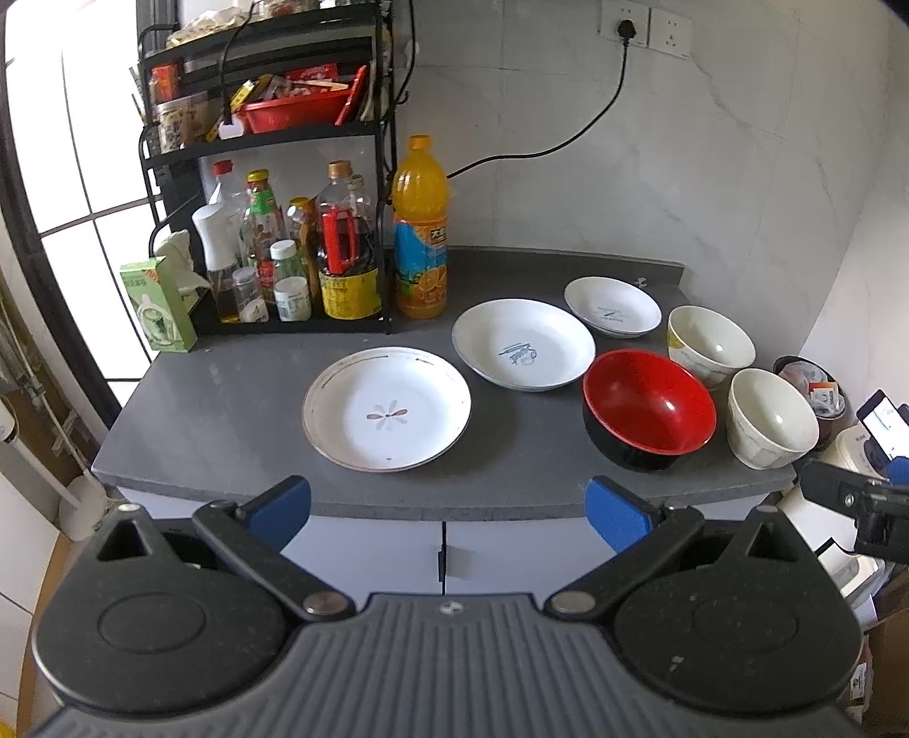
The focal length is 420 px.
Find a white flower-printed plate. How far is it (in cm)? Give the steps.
Pixel: (390, 408)
Opposite edges: (302, 409), (470, 409)
Span in pixels = 470 − 302 = 168 px
Actual span ≈ 20.2 cm
Distance from the camera = focal length × actual span / span in pixels = 420 × 20.2 / 168 = 50.5 cm
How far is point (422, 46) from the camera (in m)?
0.521
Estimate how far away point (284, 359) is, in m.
0.599
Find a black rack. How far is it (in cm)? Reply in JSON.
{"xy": [345, 34], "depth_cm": 49.1}
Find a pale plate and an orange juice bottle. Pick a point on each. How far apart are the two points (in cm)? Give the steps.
Pale plate: pixel (518, 344), depth ≈ 62.4 cm
Orange juice bottle: pixel (421, 185), depth ≈ 53.1 cm
Gap in the image plane ≈ 25.5 cm
Depth gap = 62.4 − 53.1 = 9.3 cm
Straight-line distance = √(gap in the image plane² + depth gap²) = √(25.5² + 9.3²) = 27.1 cm
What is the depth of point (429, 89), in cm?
57.4
